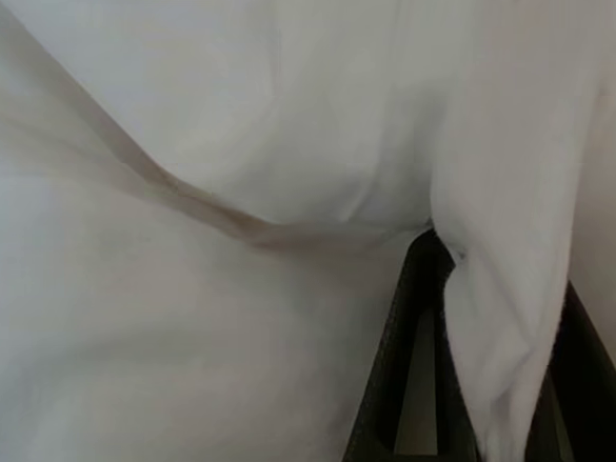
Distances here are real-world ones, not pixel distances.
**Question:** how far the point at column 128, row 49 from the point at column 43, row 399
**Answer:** It comes to 7.5 cm.

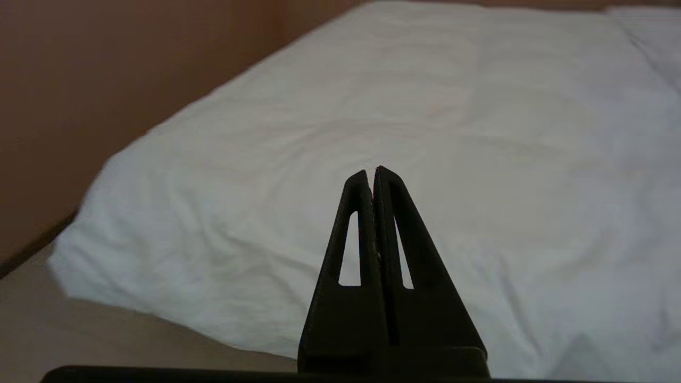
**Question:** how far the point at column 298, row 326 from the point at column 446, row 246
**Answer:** It comes to 23.5 cm.

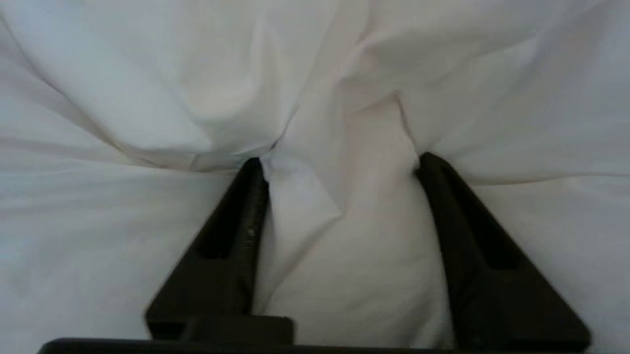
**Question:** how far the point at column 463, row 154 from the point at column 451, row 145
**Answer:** It comes to 0.6 cm.

